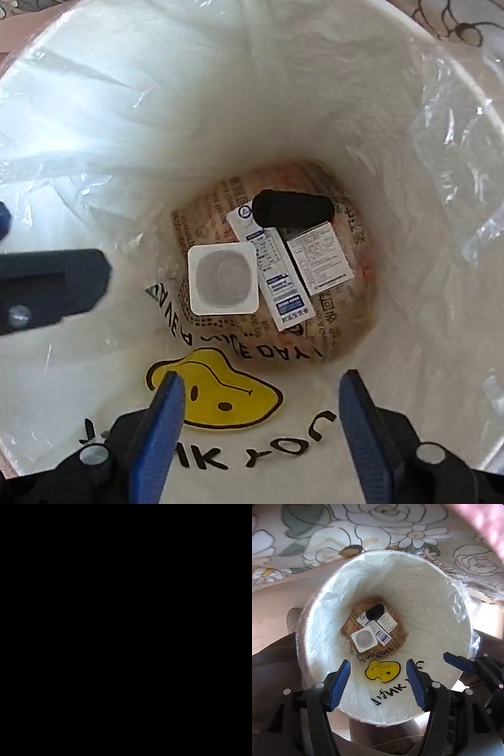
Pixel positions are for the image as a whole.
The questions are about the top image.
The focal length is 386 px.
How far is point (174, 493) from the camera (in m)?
0.18
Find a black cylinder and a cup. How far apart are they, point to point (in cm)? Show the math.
Black cylinder: pixel (293, 208), depth ≈ 33.5 cm
Cup: pixel (221, 280), depth ≈ 34.5 cm
Difference across the image ≈ 9.0 cm
Depth difference = 34.5 - 33.5 = 1.0 cm
Total distance = √(difference across the image² + depth difference²) = √(9.0² + 1.0²) = 9.1 cm
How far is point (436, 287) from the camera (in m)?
0.17
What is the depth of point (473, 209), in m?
0.10
